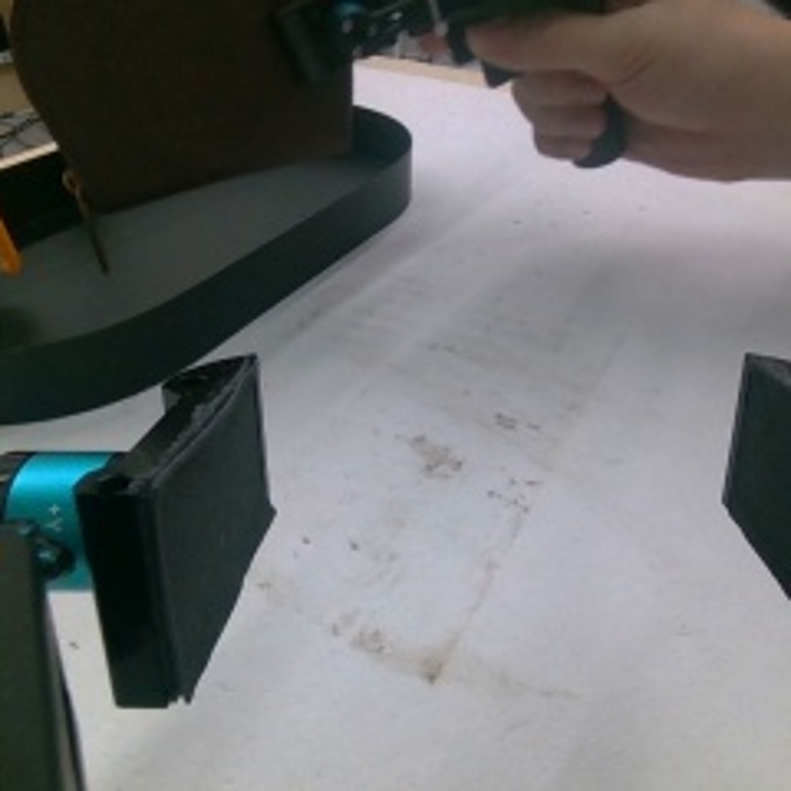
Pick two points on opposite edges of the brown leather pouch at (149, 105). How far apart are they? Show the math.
True span ≈ 10.9 cm
Edge pixels: (34, 105), (351, 105)
Span in pixels = 351 − 34 = 317 px
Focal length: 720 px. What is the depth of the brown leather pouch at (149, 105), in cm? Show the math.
Depth = focal length × true span / span in pixels = 720 × 10.9 / 317 = 24.8 cm
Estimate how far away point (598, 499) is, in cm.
22.3
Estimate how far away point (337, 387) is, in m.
0.26
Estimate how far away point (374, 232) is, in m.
0.36
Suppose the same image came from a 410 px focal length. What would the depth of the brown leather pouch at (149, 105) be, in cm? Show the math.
Depth = focal length × true span / span in pixels = 410 × 10.9 / 317 = 14.1 cm
